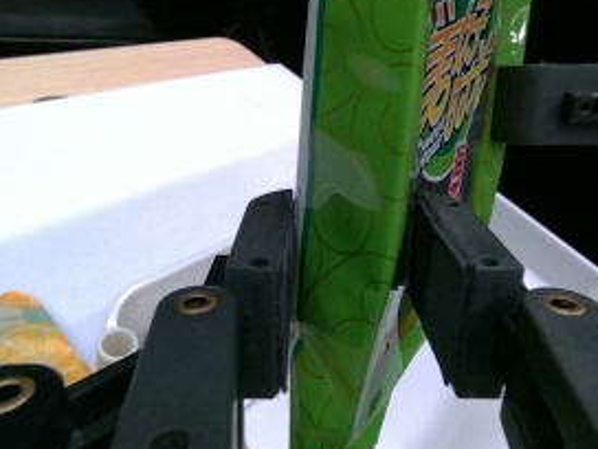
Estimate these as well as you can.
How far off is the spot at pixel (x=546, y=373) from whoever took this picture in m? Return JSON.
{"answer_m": 0.061}
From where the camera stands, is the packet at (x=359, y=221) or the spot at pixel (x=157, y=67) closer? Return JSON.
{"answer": "packet at (x=359, y=221)"}
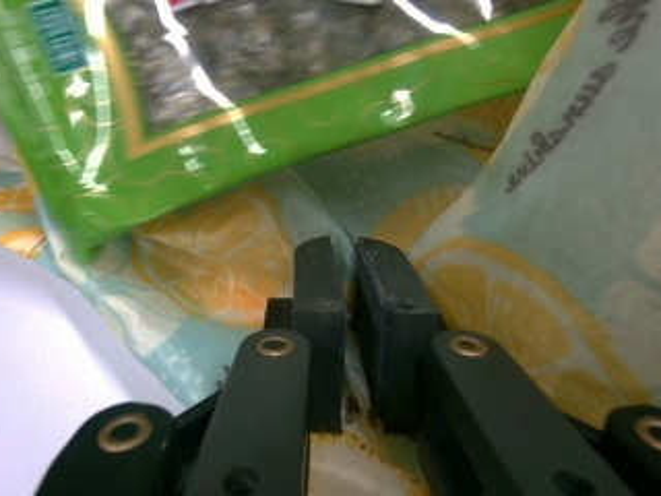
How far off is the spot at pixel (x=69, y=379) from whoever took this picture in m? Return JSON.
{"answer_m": 0.113}
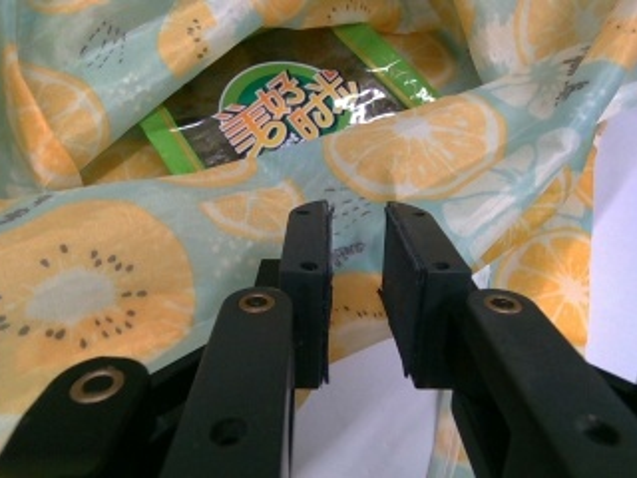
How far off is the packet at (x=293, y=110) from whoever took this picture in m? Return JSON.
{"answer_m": 0.164}
